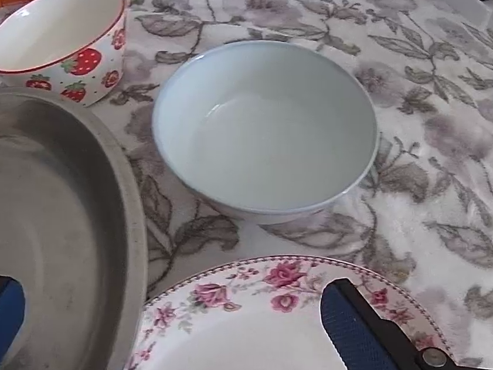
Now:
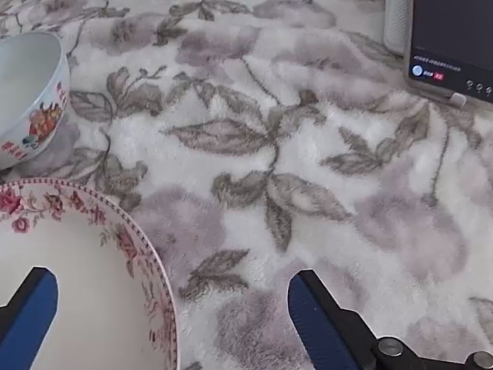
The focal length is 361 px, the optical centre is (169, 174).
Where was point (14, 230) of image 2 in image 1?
[272, 306]
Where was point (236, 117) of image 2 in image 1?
[485, 230]
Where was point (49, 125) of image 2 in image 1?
hidden
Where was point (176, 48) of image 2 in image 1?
[421, 124]
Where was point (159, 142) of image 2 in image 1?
[423, 234]
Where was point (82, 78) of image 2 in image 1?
hidden
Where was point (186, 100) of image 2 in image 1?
[448, 197]
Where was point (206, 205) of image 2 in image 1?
[460, 312]
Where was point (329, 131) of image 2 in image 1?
out of view
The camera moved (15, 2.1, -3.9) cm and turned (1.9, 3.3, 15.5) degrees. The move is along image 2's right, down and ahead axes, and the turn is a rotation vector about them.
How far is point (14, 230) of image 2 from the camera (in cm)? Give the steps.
In image 1: (272, 306)
Lens distortion: too large to triangulate
Estimated depth ~ 20.2 cm
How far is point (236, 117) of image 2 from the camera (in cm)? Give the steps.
In image 1: (485, 230)
Lens distortion: too large to triangulate
Estimated depth ~ 21.0 cm
